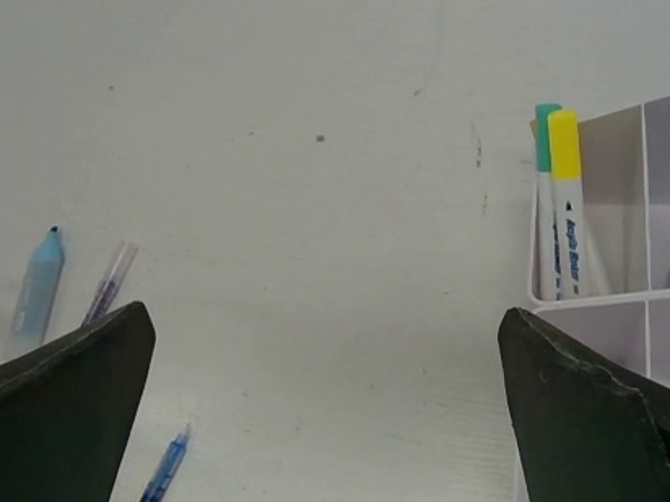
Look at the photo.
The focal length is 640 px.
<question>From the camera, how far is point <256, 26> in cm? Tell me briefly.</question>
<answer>I'd say 51 cm.</answer>
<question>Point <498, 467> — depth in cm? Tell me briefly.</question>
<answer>32 cm, roughly.</answer>
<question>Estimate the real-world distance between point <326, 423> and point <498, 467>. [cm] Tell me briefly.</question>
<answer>About 10 cm apart.</answer>
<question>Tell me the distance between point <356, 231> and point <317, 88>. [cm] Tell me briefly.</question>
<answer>Best guess: 13 cm.</answer>
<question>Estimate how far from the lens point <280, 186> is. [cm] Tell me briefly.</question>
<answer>Point <280, 186> sits about 44 cm away.</answer>
